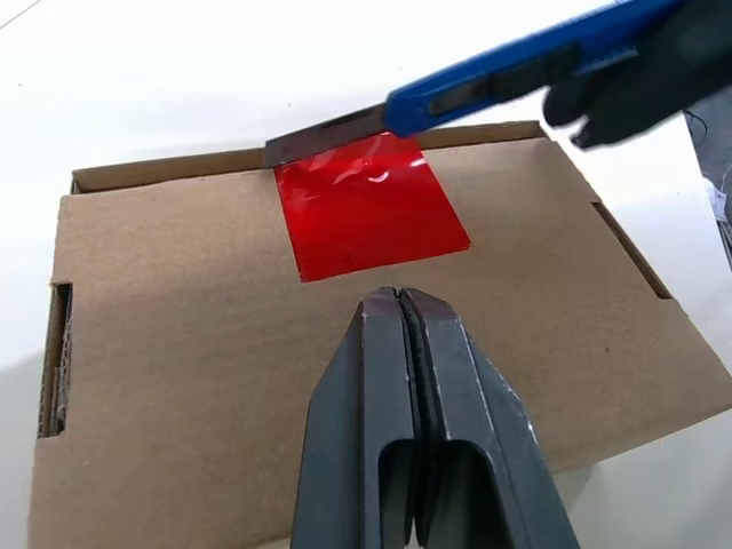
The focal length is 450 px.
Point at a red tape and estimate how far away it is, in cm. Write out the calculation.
Location: (366, 205)
Opposite edges: (287, 227), (440, 187)
Span in the image = √((440 − 287)² + (227 − 187)²) = 158 px
Real span ≈ 5.2 cm
Depth = focal length × real span ÷ span in the image = 450 × 5.2 ÷ 158 = 14.8 cm
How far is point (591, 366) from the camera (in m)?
0.120
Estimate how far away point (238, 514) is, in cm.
8.5
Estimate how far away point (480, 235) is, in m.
0.143
